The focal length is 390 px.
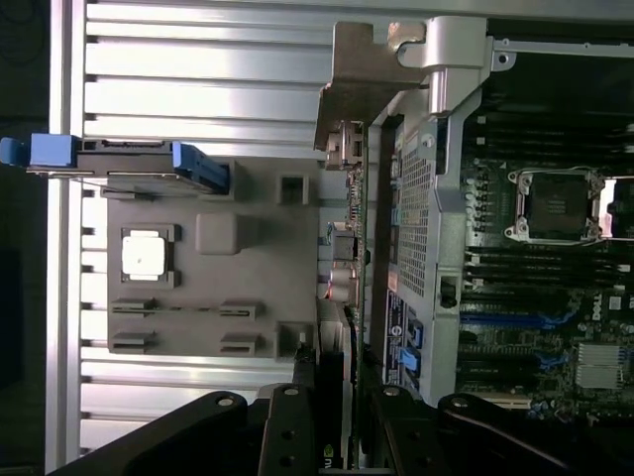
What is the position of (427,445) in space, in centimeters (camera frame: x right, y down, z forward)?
(2.2, 4.1, 7.8)

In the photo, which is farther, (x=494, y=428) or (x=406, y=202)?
(x=406, y=202)

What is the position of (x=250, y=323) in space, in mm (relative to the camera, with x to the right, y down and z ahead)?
(-69, 84, 405)

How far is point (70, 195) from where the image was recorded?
40.7 cm

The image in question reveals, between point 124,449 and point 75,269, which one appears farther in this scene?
point 75,269

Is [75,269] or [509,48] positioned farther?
[75,269]

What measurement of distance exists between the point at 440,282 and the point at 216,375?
0.28 meters

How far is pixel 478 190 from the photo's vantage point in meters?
0.39

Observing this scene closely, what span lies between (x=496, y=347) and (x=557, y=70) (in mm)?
260

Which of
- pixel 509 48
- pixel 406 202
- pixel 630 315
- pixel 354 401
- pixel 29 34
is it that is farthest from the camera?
pixel 29 34

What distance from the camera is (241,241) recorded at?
0.27 m

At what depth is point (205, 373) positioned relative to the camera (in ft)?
1.36

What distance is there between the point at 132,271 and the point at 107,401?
0.15 m

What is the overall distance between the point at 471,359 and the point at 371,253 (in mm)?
147

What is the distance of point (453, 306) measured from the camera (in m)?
0.24

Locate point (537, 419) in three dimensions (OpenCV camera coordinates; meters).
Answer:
(0.222, 0.178, 0.387)

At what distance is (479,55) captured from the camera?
0.23 meters

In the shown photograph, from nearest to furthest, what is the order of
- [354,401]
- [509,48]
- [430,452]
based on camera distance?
[430,452]
[354,401]
[509,48]

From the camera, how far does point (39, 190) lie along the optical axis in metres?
1.27

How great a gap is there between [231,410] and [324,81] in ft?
1.22

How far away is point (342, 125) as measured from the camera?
0.14 meters

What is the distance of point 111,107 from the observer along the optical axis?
40.6 centimetres

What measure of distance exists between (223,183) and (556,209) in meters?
0.33
